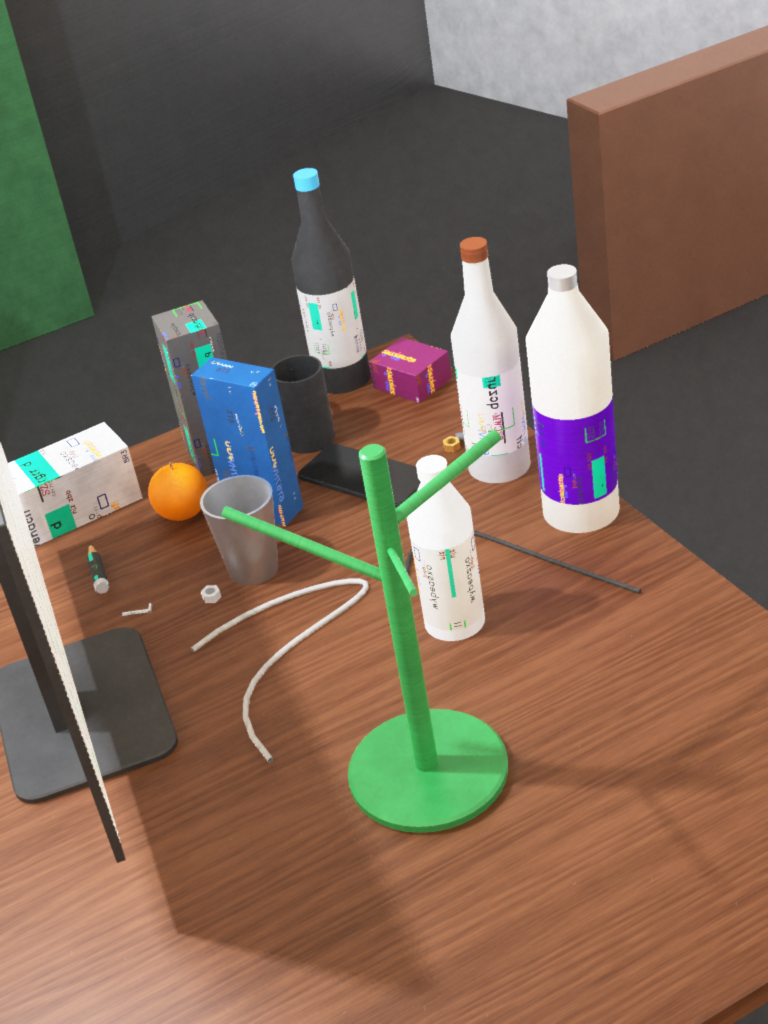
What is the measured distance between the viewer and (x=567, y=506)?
174.7cm

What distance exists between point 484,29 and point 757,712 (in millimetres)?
3812

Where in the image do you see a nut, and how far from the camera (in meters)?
(211,594), 1.753 meters

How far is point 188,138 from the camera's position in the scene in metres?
4.596

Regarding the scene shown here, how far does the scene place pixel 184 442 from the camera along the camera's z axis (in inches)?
79.00

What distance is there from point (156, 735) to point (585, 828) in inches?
17.74

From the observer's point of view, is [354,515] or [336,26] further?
[336,26]

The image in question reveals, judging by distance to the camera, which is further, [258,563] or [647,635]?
[258,563]

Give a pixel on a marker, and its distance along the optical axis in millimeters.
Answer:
[97, 571], 1806 millimeters

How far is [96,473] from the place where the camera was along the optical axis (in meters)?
1.890

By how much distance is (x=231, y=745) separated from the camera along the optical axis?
156.8 cm

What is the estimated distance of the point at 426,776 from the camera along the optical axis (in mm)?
1477

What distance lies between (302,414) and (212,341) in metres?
0.151

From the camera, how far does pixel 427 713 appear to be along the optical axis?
1443 mm

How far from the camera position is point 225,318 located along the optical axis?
410.5cm

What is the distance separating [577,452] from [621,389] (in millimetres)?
1910

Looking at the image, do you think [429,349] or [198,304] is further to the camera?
[429,349]

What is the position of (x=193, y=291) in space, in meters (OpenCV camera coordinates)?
(-0.522, -0.604, 4.254)

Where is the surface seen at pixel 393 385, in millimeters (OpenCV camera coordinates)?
(13, -167, 2044)
